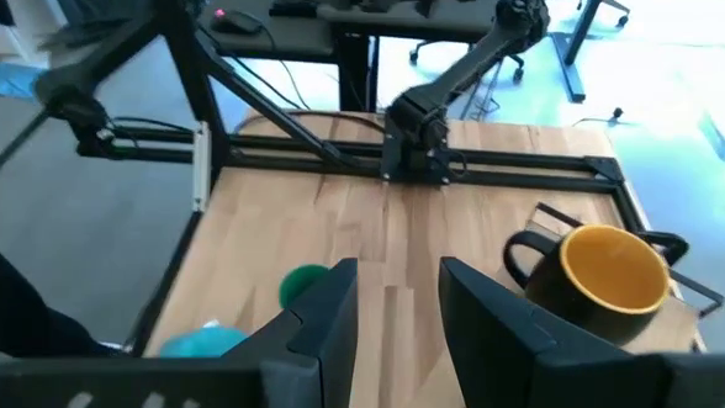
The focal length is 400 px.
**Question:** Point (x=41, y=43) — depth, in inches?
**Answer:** 105.3 inches

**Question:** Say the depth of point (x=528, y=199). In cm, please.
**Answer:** 72.5 centimetres

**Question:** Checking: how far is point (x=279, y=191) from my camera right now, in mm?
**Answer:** 727 millimetres

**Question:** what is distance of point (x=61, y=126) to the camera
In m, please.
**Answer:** 2.141 metres

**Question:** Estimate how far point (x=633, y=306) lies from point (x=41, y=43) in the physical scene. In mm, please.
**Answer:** 3533 millimetres

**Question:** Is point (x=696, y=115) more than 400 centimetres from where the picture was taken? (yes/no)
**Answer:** no

